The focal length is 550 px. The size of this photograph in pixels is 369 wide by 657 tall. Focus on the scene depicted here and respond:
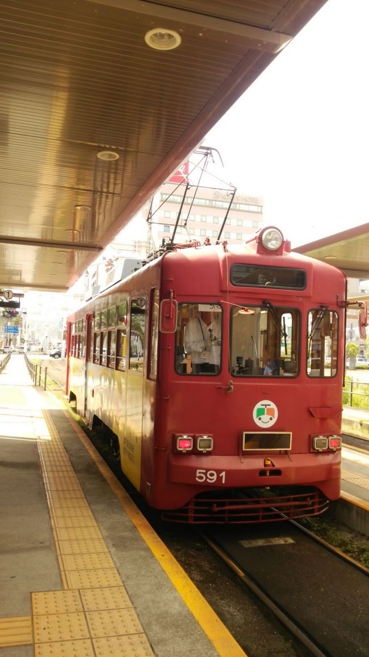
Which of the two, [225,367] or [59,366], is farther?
[59,366]

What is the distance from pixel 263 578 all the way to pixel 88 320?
672 centimetres

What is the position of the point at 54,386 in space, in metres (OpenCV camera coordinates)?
(-5.57, 2.48, 23.66)

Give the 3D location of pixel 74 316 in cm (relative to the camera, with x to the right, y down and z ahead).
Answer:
(-260, -30, 1309)

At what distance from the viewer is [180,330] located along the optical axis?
5324 millimetres

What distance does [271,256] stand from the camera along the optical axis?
5582 millimetres

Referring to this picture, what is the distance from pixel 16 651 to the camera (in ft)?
9.61

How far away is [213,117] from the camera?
5738mm

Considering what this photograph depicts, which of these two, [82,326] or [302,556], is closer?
[302,556]

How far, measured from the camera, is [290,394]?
5484 mm

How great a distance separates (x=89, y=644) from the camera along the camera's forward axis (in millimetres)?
3061

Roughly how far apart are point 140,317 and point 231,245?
4.31 ft

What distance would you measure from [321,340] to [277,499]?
1.69 m

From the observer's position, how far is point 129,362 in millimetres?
6648

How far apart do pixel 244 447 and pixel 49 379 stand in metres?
23.8

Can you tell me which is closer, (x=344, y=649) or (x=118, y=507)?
(x=344, y=649)

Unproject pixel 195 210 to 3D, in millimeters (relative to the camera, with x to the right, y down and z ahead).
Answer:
(1474, -15645, 73625)

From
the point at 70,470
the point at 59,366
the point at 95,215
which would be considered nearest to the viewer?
the point at 70,470

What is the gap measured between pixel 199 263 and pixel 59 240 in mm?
7642

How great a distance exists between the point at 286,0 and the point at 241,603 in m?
4.44

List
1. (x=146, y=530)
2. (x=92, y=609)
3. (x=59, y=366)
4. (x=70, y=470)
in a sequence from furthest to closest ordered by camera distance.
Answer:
1. (x=59, y=366)
2. (x=70, y=470)
3. (x=146, y=530)
4. (x=92, y=609)

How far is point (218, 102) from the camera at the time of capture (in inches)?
212

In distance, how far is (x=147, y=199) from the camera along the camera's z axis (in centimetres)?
880
